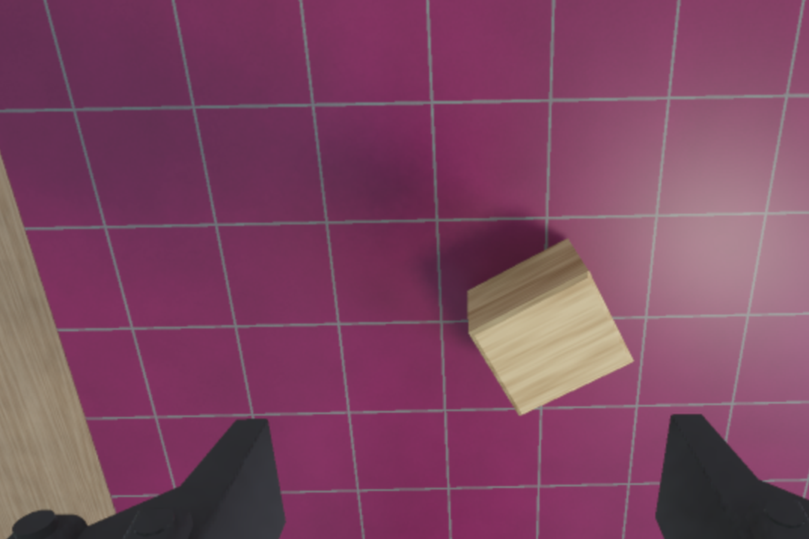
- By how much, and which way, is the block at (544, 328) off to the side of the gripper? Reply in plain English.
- Around 2 centimetres to the right.
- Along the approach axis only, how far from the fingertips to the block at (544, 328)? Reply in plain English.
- Approx. 7 centimetres.
